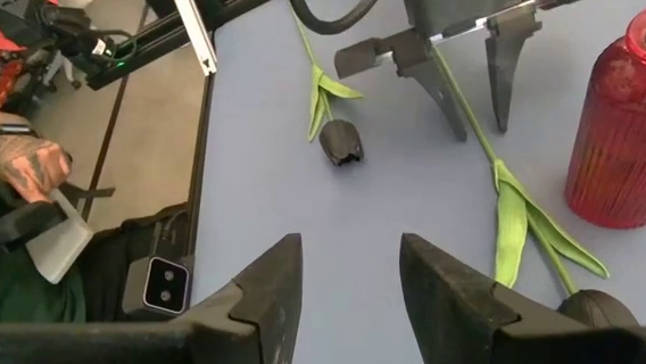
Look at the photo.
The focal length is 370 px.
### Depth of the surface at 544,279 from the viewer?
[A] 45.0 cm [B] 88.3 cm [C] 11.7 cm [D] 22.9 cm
D

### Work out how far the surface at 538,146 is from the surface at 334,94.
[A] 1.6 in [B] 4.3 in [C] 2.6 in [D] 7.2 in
D

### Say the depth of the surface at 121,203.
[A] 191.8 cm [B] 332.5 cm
A

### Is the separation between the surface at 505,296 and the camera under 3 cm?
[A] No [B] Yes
A

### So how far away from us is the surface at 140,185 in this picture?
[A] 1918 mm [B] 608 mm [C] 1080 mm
A

